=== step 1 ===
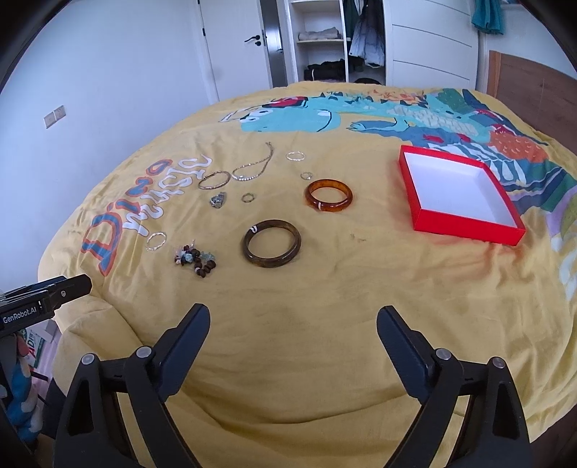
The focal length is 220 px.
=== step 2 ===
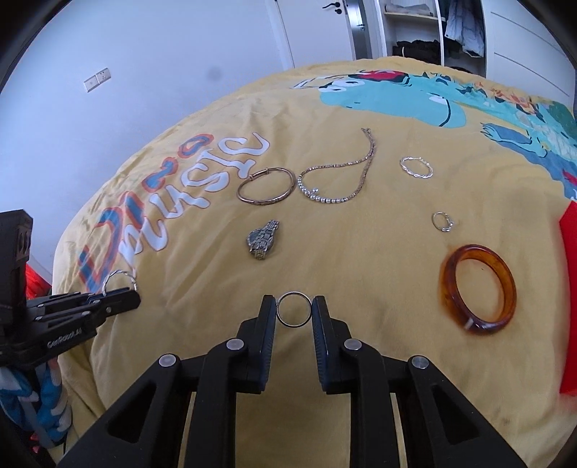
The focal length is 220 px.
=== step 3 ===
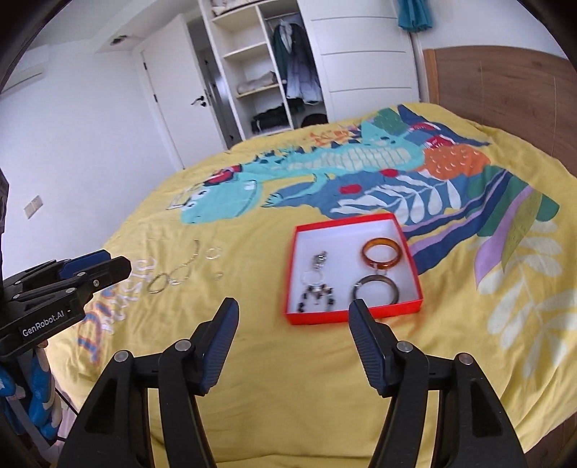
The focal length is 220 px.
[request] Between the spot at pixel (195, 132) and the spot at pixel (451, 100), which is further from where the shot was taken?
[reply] Farther: the spot at pixel (195, 132)
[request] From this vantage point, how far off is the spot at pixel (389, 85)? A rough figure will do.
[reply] It's about 1187 millimetres away.
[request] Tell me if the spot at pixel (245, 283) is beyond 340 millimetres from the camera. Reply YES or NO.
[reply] YES
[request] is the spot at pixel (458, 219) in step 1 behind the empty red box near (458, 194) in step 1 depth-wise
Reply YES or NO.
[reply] NO
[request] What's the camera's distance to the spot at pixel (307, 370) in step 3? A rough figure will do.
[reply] Close to 272 millimetres.
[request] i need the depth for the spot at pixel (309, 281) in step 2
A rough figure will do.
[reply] 161 millimetres from the camera.
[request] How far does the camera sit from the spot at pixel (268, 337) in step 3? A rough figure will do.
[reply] Estimated at 327 millimetres.
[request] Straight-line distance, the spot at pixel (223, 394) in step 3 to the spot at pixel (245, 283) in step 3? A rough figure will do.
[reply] Just about 218 millimetres.
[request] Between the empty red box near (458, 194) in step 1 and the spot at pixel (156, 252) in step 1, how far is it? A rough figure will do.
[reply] Just about 520 millimetres.
